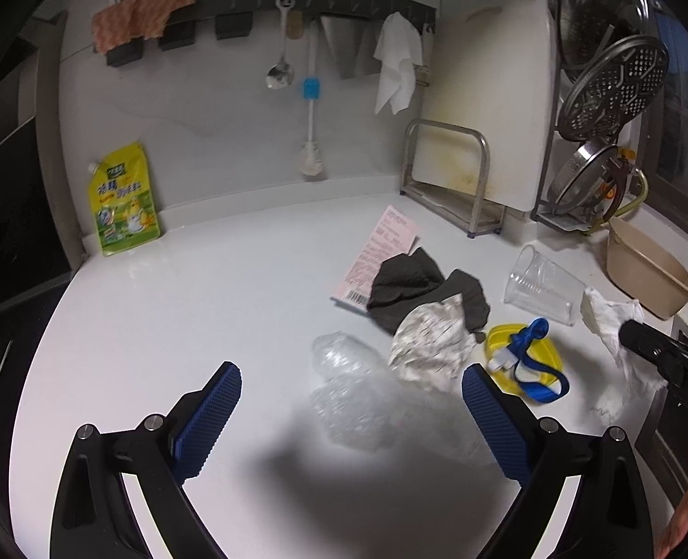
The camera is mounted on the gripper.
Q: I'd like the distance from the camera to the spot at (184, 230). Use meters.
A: 0.431 m
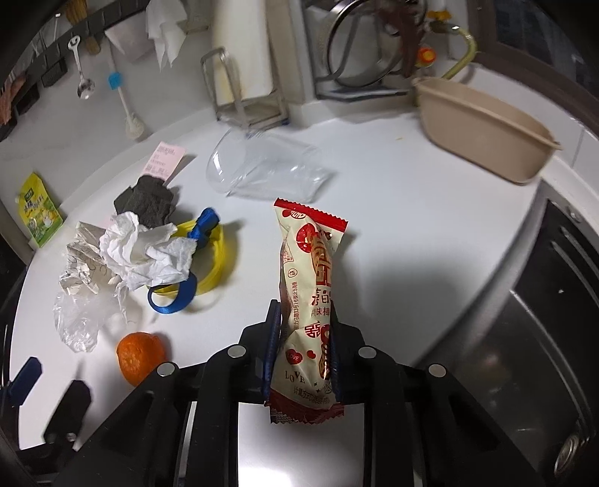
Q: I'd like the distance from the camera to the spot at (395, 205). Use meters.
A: 0.192 m
